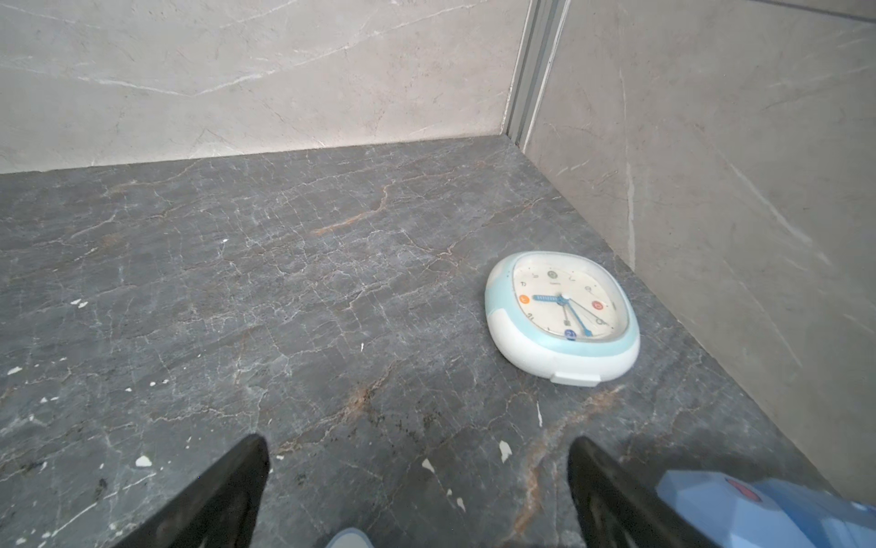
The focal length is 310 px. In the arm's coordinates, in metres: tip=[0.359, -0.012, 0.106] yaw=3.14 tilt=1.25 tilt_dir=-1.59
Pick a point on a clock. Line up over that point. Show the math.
Clock: pixel (561, 316)
Spot straight below the gripper: (408, 513)
Error right in the image: about 0.098 m
Error up in the image: about 0.092 m
Image right, in the arm's axes = (cos(yaw), sin(yaw)) = (cos(3.14), sin(3.14)) = (-1.000, 0.002)
Image up, in the arm's axes = (-sin(yaw), cos(yaw)) = (-0.002, -1.000)
Move = error right * image right + error up * image up = 0.098 * (-1.000, 0.002) + 0.092 * (-0.002, -1.000) = (-0.098, -0.092) m
Goal = tip + move = (0.359, -0.012) + (-0.098, -0.092) = (0.261, -0.104) m
Length of the move = sqrt((-0.098)^2 + (-0.092)^2) = 0.134 m
Lined up before moving (within 0.02 m)? 0.134 >= 0.02, so no
